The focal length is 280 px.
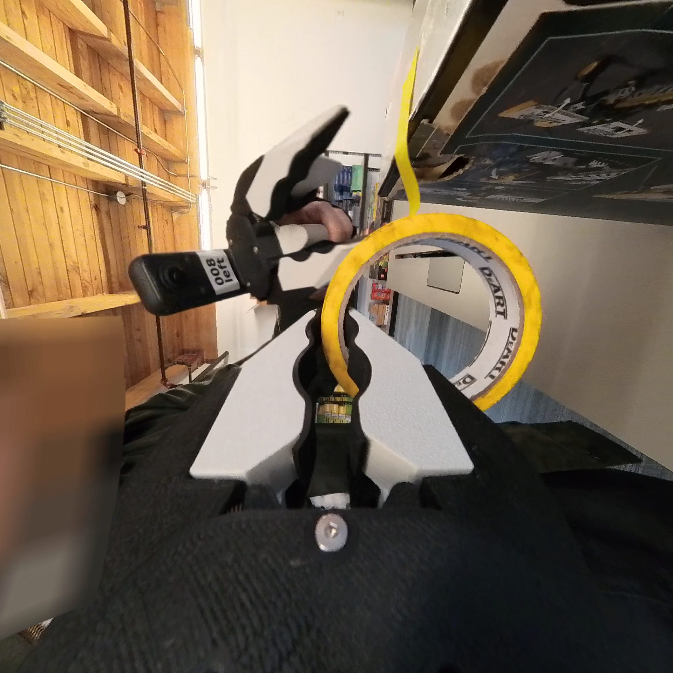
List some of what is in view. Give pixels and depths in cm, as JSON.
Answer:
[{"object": "black printed cardboard box", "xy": [546, 127], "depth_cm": 9.5}, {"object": "yellow tape roll", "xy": [524, 291], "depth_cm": 12.0}, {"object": "yellow strip", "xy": [404, 145], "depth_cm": 12.3}]

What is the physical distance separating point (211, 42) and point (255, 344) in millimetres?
4230

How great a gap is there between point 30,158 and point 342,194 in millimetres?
3219

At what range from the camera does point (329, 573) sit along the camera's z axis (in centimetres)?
4.5

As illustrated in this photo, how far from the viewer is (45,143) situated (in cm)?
208.3

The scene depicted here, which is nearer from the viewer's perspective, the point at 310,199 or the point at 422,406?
the point at 422,406

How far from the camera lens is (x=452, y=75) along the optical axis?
82 mm

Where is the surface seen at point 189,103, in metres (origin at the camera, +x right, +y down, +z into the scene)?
(-2.052, -3.258, 3.950)

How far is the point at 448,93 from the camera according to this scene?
0.089 metres

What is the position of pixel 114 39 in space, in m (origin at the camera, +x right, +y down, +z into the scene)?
(-2.096, -2.805, 2.670)

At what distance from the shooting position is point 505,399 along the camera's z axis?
1.632 m

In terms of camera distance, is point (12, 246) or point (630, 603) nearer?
point (630, 603)

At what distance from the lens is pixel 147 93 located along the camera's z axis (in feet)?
11.444

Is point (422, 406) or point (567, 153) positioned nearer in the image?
point (422, 406)

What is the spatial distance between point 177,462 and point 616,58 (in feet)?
0.465

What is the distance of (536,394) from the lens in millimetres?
1397

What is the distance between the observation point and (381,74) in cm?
394.1

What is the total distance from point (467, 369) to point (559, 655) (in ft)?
0.392
